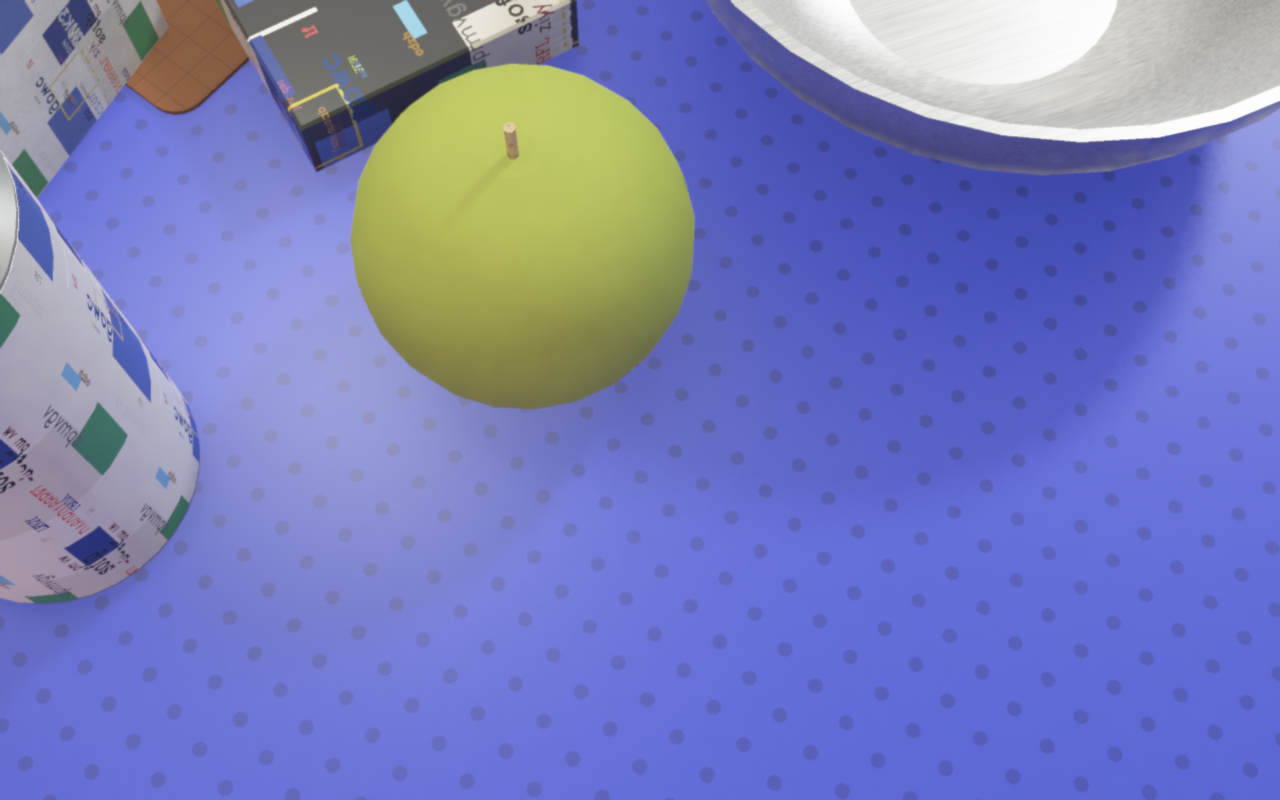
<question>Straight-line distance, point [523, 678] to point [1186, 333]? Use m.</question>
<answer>approximately 0.189 meters</answer>
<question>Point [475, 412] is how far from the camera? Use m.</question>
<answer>approximately 0.358 meters</answer>
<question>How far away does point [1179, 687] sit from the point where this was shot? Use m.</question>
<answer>approximately 0.334 meters</answer>
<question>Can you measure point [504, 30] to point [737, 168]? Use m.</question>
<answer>approximately 0.071 meters</answer>
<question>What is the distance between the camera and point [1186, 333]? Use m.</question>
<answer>approximately 0.368 meters</answer>
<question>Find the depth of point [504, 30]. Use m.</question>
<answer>approximately 0.374 meters</answer>
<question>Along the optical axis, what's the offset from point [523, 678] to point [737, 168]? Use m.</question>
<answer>approximately 0.052 meters</answer>
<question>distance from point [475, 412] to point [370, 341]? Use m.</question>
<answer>approximately 0.033 meters</answer>
